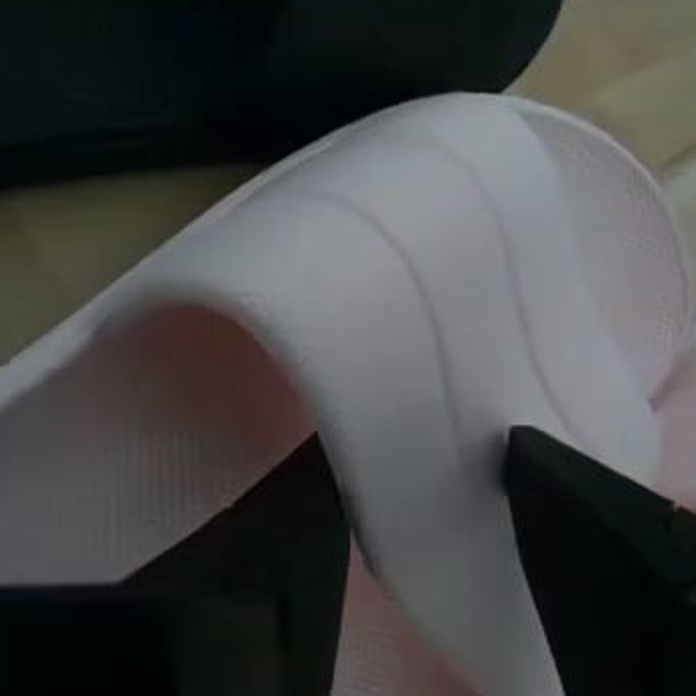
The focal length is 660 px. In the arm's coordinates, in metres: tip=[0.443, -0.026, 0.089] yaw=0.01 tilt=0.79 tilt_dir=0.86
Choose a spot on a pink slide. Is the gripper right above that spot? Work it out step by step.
Pink slide: pixel (421, 294)
Spot straight below the gripper: (430, 461)
Error right in the picture: about -0.010 m
Error up in the picture: about 0.025 m
Picture right, in the arm's axes = (cos(yaw), sin(yaw)) = (cos(0.01), sin(0.01)) = (1.000, 0.010)
Picture up, in the arm's axes = (-sin(yaw), cos(yaw)) = (-0.010, 1.000)
Move = error right * picture right + error up * picture up = -0.010 * (1.000, 0.010) + 0.025 * (-0.010, 1.000) = (-0.010, 0.025) m
New position = tip + move = (0.443, -0.026) + (-0.010, 0.025) = (0.433, -0.001) m
Length of the move = sqrt((-0.010)^2 + 0.025^2) = 0.027 m
Lined up (within 0.02 m)? 0.027 >= 0.02, so no
